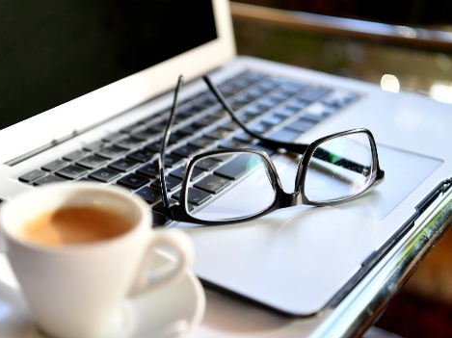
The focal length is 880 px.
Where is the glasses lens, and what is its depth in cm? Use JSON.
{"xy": [230, 187], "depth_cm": 52.0}
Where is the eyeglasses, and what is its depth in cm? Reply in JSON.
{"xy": [259, 176], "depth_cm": 52.4}
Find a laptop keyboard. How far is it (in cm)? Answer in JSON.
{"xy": [195, 138], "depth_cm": 58.5}
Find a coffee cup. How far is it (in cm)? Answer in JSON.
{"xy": [87, 260], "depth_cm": 37.8}
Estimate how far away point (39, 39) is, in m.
0.548
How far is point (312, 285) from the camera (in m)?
0.437
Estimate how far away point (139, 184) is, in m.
0.517
